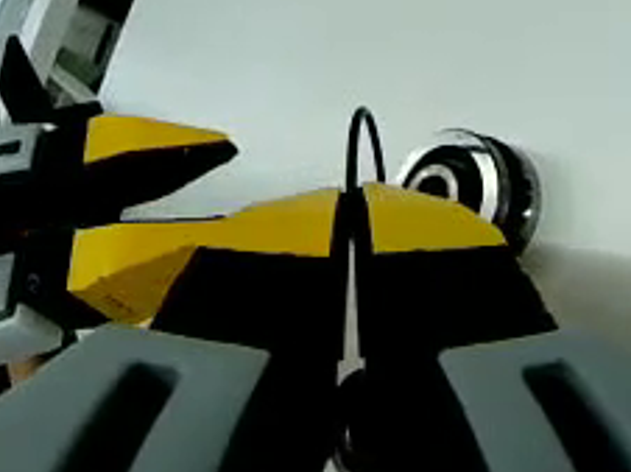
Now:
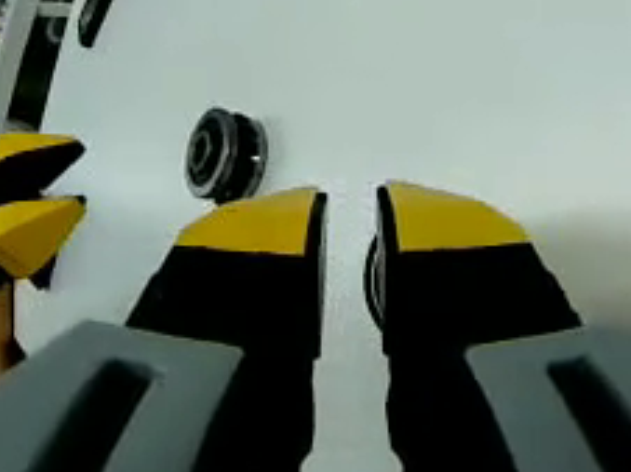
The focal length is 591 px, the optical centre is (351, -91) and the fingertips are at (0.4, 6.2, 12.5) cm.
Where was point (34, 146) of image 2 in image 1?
[158, 142]
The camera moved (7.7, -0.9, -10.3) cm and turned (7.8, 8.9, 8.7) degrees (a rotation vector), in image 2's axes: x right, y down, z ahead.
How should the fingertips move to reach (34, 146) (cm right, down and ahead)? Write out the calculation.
Match in image 1: (158, 142)
Lens distortion: too large to triangulate
Depth ≈ 21.7 cm
Right of the camera ≈ -13.9 cm
Down from the camera ≈ 10.4 cm
Offset = (right, down, depth) − fingertips = (-13.9, 10.4, 21.7) − (0.4, 6.2, 12.5) = (-14.3, 4.2, 9.2) cm
Would closing now pinch that exact spot? no
